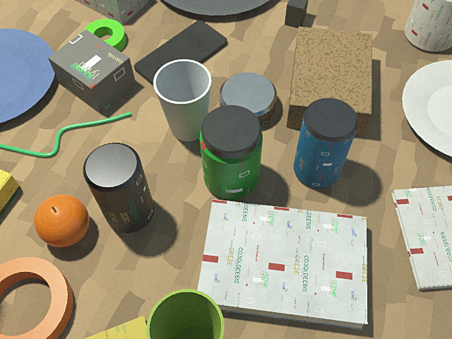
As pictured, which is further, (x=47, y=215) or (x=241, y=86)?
(x=241, y=86)

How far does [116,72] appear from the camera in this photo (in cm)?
72.6

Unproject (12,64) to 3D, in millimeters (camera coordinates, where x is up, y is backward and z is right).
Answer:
(170, -801, -346)

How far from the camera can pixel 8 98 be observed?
76.5 centimetres

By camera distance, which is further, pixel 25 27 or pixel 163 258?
pixel 25 27

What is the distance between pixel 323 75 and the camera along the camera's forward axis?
2.346 ft

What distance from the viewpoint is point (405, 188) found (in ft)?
2.234

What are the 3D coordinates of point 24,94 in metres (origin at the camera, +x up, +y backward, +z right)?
(0.116, -0.766, -0.312)

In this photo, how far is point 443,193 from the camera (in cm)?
66.5

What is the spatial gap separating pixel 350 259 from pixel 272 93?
0.266 metres

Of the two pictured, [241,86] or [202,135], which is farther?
[241,86]

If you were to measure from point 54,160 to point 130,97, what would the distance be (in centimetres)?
15.1

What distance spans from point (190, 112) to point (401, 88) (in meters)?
0.345

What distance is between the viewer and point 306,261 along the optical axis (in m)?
0.601

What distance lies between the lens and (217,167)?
0.603m

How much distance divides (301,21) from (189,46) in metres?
0.194

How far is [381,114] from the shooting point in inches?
29.36
